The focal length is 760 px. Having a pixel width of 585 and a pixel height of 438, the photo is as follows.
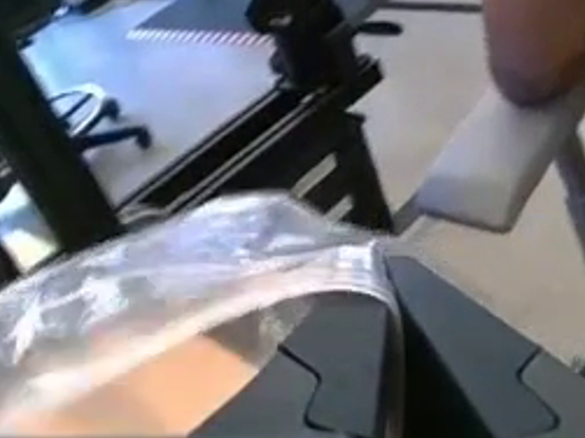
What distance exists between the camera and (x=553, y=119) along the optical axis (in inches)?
24.61

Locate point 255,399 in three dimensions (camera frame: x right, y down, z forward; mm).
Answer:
(-3, 15, 66)

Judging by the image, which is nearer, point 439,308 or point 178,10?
point 439,308

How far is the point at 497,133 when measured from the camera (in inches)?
24.56

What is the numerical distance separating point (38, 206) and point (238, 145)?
175 millimetres

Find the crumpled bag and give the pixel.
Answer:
(152, 299)

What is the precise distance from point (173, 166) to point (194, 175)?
0.065 ft

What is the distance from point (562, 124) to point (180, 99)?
8.003ft

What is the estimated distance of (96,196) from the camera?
1.598 feet

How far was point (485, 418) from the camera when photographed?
6.3 cm

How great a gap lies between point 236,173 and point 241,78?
7.895 ft

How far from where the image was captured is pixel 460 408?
0.069 metres

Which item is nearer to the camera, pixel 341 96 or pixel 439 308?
pixel 439 308

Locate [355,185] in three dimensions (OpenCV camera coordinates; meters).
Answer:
(0.053, -0.029, 0.630)

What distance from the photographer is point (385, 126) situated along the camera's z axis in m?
2.341

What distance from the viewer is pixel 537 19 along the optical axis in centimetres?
57.4

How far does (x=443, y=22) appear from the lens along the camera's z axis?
9.274 ft
